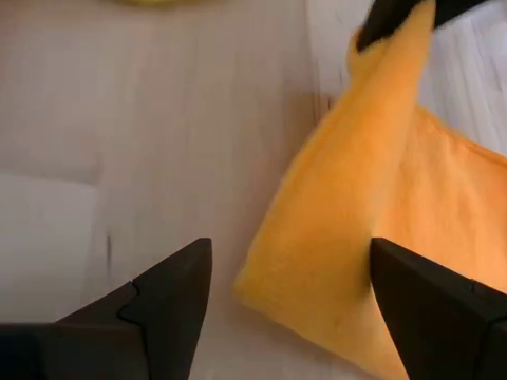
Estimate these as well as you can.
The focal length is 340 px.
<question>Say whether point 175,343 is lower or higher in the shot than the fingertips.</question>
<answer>Lower</answer>
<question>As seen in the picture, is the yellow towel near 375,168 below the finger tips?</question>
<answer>No</answer>
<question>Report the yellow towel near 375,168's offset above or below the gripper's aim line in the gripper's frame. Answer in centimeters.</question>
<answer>Up by 2.2 centimeters</answer>
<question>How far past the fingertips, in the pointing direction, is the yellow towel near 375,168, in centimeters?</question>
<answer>1.6 centimeters</answer>
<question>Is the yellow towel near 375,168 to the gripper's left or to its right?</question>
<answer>Right</answer>
